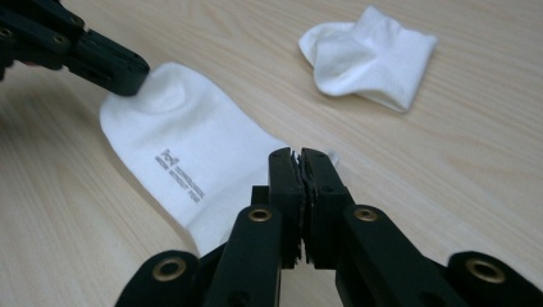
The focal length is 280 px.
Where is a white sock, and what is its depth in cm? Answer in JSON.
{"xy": [191, 146], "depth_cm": 18.2}
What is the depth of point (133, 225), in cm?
16.2
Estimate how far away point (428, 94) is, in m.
0.205
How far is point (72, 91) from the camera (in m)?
0.225
